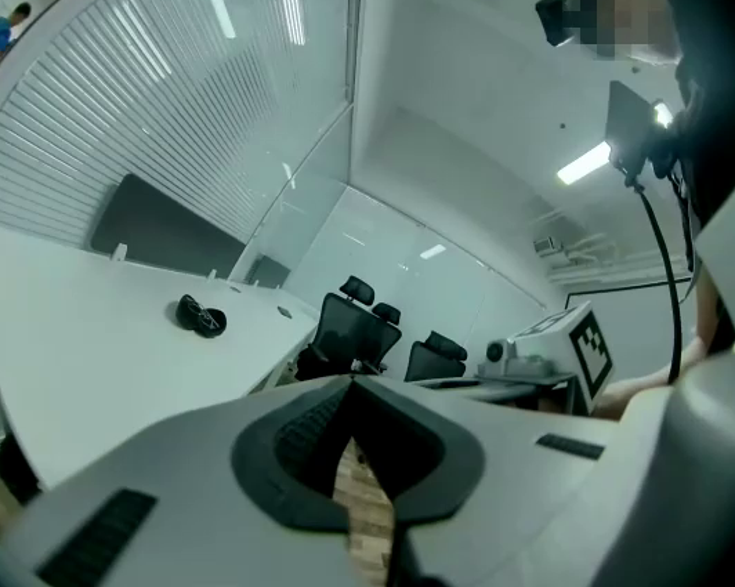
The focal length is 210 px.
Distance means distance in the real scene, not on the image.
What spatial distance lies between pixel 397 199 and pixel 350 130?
1.05 meters

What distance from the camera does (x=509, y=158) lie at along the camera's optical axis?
218.2 cm

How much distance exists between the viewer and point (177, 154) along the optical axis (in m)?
0.39

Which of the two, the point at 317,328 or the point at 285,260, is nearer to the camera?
the point at 317,328

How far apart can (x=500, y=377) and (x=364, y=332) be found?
1747 mm

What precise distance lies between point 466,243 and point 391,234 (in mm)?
971

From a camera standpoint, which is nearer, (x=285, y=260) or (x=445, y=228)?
(x=285, y=260)

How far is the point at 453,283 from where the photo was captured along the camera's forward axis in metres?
2.54

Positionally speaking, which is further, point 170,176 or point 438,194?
point 438,194

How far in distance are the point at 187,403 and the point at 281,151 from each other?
1117 mm

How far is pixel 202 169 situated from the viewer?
1.694 feet

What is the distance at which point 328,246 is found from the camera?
91.16 inches

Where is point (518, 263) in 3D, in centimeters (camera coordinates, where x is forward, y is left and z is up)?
(262.6, -214.7, 39.8)

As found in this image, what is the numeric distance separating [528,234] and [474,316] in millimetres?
1533

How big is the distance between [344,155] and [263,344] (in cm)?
184.4

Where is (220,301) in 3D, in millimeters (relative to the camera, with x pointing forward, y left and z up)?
(683, 554, -39)

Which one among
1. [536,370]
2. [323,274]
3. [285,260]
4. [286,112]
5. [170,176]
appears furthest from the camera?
[323,274]

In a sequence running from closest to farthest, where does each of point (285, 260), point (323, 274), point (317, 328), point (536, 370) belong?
point (536, 370), point (317, 328), point (285, 260), point (323, 274)

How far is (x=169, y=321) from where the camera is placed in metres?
0.35

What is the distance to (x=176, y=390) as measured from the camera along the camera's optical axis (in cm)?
22.1

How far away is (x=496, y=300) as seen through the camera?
8.629 feet

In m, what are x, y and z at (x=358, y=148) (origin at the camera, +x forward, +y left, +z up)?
(1.836, 0.070, 1.470)

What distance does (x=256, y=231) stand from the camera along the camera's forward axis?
1.07 metres
